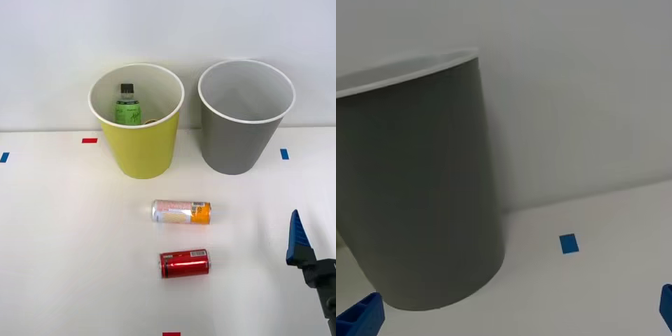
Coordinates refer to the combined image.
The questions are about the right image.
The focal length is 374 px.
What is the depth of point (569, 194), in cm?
54.3
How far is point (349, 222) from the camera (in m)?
0.333
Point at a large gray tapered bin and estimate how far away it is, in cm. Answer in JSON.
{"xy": [411, 191], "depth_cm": 31.5}
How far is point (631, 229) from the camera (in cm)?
44.8
